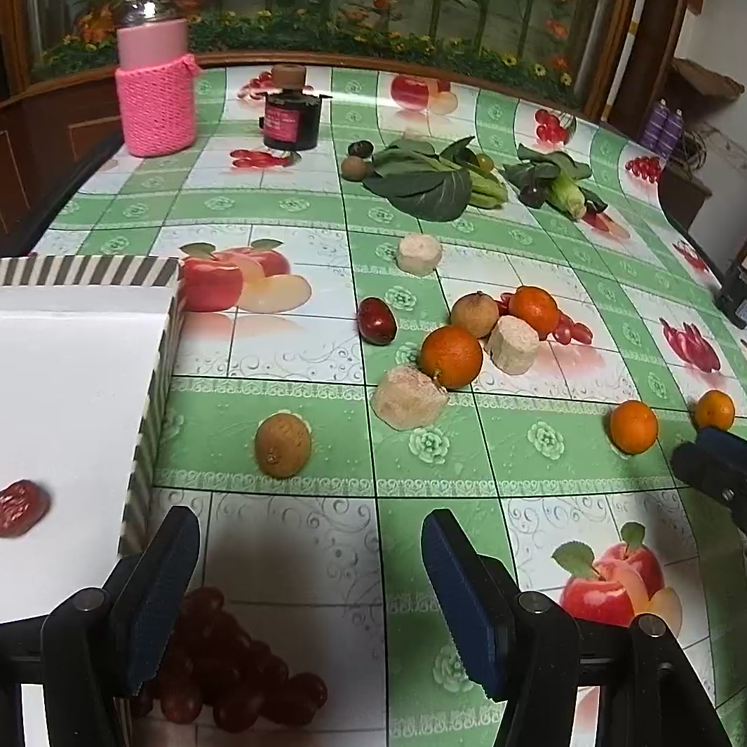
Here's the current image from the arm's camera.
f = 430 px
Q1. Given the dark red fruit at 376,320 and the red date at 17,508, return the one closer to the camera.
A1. The red date is closer.

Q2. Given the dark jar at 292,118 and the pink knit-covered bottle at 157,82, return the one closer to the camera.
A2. The pink knit-covered bottle is closer.

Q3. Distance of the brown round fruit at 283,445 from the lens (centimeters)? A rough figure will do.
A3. Roughly 17cm.

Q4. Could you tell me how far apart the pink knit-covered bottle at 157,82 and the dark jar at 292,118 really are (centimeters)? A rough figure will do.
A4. Roughly 14cm.

